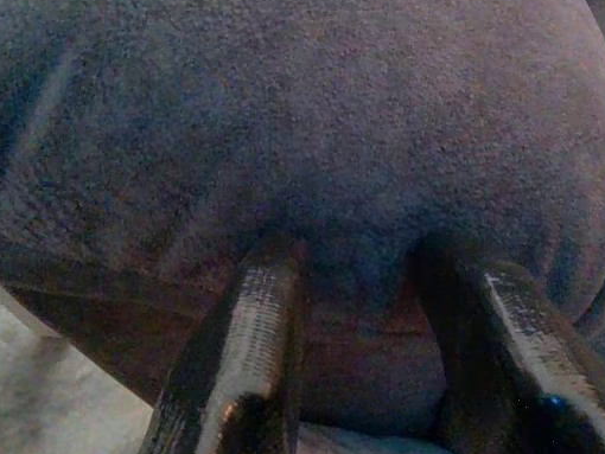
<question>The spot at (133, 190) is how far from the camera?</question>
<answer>10.2 cm</answer>
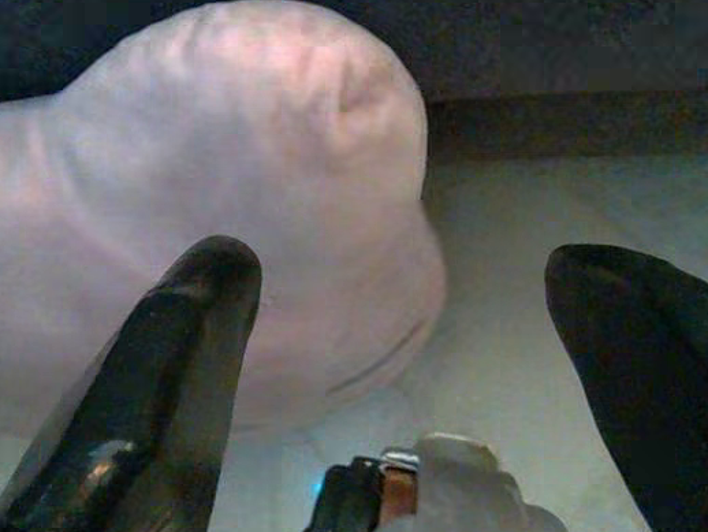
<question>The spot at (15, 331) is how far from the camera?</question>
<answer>22.0 cm</answer>
